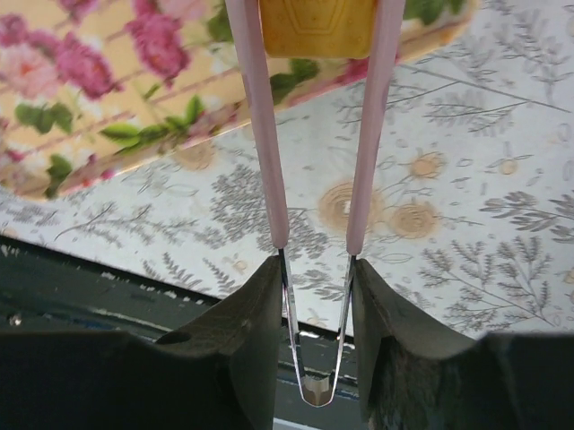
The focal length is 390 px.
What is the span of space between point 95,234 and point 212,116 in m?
0.135

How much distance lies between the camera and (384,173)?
0.232 m

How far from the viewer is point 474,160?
0.219 meters

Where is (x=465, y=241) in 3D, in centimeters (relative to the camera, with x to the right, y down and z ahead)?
(11.8, 1.7, 24.7)

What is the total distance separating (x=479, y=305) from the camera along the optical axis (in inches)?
10.67

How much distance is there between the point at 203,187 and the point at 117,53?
0.290 feet

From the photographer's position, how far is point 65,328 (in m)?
0.343

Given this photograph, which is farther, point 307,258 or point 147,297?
point 147,297

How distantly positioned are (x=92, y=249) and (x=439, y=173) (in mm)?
251

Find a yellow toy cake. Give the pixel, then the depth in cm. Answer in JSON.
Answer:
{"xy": [317, 27], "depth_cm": 11.2}

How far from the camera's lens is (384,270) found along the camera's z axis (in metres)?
0.269

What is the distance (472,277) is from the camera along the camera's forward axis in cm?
26.0

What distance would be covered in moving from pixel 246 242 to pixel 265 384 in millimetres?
189

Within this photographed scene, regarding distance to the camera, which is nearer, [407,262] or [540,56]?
[540,56]

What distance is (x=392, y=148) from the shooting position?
0.224 meters

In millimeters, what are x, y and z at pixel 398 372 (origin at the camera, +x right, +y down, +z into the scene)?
(15, 21, 51)

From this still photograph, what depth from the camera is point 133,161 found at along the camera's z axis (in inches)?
9.37

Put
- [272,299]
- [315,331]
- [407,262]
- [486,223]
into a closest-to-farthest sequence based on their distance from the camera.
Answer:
[272,299], [486,223], [407,262], [315,331]
